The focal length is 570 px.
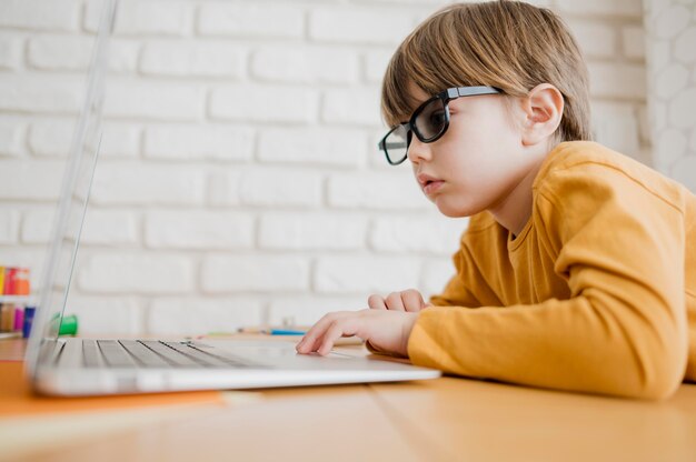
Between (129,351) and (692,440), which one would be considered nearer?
(692,440)

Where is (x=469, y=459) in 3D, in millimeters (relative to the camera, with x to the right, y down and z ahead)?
(59, 111, 280)

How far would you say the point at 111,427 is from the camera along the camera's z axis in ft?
1.05

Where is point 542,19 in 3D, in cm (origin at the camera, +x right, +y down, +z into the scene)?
(31, -34, 93)

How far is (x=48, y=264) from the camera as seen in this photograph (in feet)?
1.35

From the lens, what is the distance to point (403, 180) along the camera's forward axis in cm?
139

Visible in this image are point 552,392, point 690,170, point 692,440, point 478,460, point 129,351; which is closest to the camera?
point 478,460

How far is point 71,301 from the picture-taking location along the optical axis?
1295mm

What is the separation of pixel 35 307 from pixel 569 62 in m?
1.12

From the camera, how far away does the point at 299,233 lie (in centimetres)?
136

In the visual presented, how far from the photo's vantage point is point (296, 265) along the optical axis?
1.35 meters

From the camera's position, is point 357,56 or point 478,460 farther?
point 357,56

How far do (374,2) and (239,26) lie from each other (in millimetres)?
341

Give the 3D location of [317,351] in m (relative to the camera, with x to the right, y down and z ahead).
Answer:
(-0.04, 0.14, 0.69)

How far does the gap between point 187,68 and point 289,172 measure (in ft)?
1.17

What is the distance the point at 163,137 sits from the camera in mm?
1363

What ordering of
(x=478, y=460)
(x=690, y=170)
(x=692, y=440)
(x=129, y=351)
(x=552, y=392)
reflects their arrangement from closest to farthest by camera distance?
(x=478, y=460), (x=692, y=440), (x=552, y=392), (x=129, y=351), (x=690, y=170)

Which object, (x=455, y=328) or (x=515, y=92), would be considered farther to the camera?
(x=515, y=92)

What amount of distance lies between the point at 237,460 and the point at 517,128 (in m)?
0.71

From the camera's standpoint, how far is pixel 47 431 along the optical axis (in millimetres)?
300

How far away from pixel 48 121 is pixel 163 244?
40cm

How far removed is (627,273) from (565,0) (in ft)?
3.84

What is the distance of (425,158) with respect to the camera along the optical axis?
87 cm
